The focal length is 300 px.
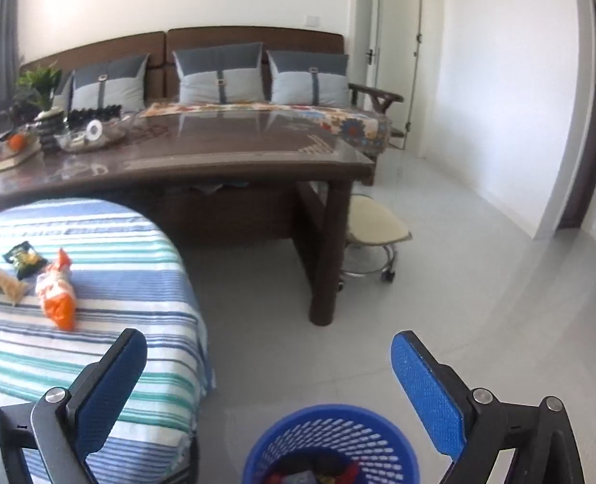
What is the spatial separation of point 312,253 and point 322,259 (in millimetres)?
73

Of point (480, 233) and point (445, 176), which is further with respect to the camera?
point (445, 176)

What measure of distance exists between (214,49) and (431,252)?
5.772ft

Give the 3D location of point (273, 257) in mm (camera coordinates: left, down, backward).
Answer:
(92, 57, -1102)

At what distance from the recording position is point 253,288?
3.127 ft

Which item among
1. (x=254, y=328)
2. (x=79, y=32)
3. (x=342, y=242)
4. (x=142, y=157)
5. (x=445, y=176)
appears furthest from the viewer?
(x=445, y=176)

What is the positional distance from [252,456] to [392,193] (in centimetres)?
167.6

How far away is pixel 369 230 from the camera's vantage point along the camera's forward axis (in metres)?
0.905

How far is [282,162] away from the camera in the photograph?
0.569 metres

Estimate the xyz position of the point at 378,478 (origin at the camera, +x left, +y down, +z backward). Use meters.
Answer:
(-0.156, 0.413, -0.386)

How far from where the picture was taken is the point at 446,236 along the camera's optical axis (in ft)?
4.572

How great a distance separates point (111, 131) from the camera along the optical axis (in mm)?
617

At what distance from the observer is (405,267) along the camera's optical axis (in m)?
1.134

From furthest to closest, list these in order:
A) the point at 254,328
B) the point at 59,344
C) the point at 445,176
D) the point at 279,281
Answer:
1. the point at 445,176
2. the point at 279,281
3. the point at 254,328
4. the point at 59,344

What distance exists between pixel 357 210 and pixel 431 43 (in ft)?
7.360

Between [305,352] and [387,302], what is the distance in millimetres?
354

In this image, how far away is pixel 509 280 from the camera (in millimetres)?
1133

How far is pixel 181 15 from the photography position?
151.7cm

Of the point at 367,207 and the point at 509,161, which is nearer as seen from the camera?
the point at 367,207

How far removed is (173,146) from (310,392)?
2.247ft

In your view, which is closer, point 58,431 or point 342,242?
point 58,431

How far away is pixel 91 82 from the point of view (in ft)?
4.521

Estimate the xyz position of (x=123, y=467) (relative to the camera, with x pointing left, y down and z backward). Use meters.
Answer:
(0.117, 0.160, -0.135)
